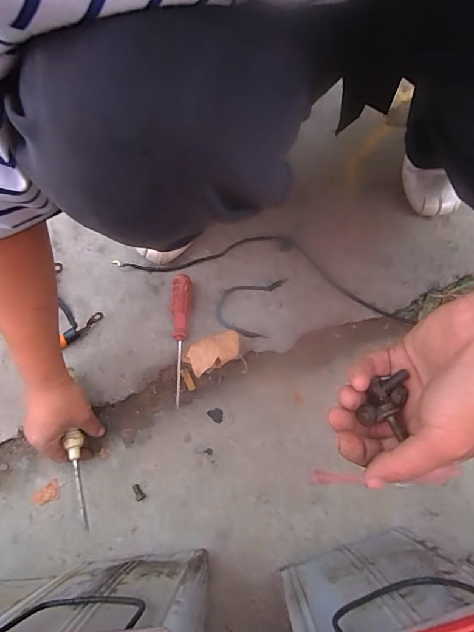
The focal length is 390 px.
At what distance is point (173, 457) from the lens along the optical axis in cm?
51.9

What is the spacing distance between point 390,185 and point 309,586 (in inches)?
21.64

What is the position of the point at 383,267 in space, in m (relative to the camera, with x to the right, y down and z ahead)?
(0.216, -0.071, 0.572)

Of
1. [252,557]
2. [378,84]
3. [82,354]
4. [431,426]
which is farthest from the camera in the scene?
[82,354]

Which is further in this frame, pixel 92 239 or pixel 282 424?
pixel 92 239

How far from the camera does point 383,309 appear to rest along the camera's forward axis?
56.2cm

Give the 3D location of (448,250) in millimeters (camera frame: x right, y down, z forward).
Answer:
(318, -99, 580)

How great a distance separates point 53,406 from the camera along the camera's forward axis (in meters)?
0.435

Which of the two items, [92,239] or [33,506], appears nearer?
[33,506]

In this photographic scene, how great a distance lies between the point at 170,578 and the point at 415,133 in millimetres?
622

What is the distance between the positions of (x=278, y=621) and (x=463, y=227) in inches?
23.48

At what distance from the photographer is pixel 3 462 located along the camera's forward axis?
525 mm

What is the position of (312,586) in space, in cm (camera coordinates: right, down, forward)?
(7.6, 27.1, 38.8)

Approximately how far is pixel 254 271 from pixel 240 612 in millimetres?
437

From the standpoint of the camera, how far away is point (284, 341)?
1.798 ft

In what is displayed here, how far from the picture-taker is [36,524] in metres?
0.498

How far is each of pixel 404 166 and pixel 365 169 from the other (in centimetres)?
5.7

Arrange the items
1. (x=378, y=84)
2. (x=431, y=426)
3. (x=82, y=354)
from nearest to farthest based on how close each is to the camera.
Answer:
(x=431, y=426), (x=378, y=84), (x=82, y=354)

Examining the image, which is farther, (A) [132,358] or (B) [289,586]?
(A) [132,358]

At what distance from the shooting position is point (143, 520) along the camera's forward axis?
496 millimetres

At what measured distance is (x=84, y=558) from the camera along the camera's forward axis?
0.483m

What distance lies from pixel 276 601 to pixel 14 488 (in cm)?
36.6

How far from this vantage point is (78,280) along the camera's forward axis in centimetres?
58.5
